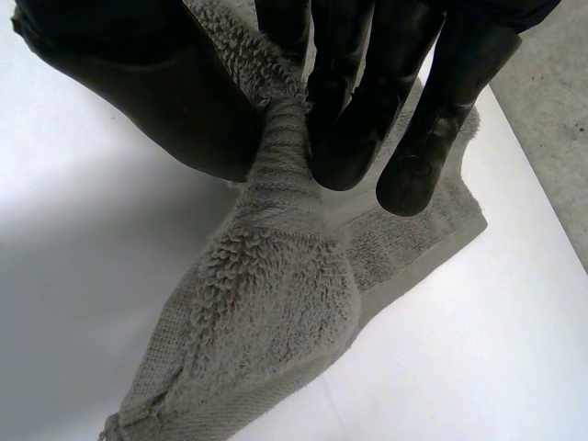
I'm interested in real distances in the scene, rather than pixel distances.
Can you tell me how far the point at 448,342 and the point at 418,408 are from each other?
0.216 ft

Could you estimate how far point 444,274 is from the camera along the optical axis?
31.3 centimetres

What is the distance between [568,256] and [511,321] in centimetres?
25.7

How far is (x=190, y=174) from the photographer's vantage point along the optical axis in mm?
202

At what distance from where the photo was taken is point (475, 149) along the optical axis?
0.461 m

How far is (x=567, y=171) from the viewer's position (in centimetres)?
54.3

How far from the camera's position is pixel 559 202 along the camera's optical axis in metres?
0.557

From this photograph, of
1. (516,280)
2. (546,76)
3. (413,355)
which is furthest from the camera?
(546,76)

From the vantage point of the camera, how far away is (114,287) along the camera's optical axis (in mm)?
159

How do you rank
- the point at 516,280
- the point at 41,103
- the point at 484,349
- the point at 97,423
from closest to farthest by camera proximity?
the point at 97,423 < the point at 41,103 < the point at 484,349 < the point at 516,280

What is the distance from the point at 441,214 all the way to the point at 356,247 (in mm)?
134

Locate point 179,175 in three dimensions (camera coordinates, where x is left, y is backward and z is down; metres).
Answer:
(0.061, -0.198, -0.023)

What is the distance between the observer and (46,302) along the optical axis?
0.143m

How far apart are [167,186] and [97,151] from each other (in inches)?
1.44

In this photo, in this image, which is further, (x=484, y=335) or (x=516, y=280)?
(x=516, y=280)

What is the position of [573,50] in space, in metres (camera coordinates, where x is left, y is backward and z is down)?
(-0.403, -0.511, -0.238)

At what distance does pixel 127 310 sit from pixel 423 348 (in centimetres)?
20.7

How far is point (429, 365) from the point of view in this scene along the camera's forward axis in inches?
10.31

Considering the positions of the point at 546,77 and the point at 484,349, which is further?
the point at 546,77

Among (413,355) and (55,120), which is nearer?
(55,120)

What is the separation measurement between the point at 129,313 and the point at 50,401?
0.041 meters

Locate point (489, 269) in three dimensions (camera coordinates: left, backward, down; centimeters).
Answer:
(-20.2, -36.6, 5.3)

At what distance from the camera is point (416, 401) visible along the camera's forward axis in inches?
9.50
